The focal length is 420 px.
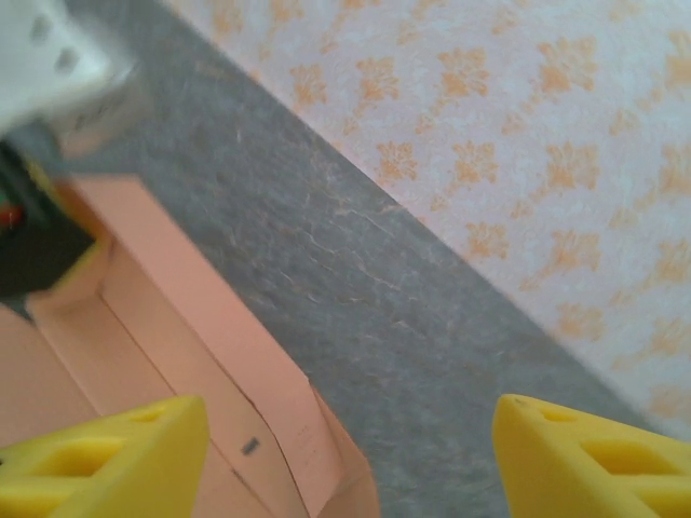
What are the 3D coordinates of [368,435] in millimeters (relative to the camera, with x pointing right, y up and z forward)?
(15, -140, 328)

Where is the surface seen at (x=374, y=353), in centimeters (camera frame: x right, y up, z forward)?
(2.2, -8.7, 37.6)

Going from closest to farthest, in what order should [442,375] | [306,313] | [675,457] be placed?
[675,457], [306,313], [442,375]

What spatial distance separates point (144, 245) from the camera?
0.196m

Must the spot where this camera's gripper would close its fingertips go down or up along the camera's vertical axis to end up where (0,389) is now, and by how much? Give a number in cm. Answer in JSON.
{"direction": "down", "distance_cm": 3.7}

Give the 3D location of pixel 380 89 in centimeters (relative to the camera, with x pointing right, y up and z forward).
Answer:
(3.4, 18.6, 47.1)

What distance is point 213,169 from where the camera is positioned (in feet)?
1.351

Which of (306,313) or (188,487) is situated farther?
(306,313)

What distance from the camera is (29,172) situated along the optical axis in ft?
0.602

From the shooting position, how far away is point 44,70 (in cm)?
14.3

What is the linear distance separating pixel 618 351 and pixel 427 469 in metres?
0.300

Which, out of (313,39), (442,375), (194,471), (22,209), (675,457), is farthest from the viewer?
(313,39)

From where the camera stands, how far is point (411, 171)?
0.502 meters

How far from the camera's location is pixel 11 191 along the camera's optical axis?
0.151 metres

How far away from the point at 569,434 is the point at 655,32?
39.5cm

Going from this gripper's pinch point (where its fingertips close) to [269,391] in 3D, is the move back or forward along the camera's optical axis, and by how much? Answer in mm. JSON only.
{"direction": "forward", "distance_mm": 87}

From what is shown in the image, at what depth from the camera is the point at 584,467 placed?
0.204ft

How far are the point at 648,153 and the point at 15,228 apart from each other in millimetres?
459

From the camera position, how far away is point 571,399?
1.523 feet

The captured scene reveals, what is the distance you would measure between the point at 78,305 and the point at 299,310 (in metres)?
0.164

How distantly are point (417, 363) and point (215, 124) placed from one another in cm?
32.2

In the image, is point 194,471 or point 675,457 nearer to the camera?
point 675,457

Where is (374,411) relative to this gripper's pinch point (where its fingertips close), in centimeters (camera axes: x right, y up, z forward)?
(1.9, -9.2, 24.9)

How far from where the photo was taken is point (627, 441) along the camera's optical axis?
71 millimetres

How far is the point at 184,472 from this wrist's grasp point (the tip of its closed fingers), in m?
0.036

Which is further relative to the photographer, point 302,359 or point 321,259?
point 321,259
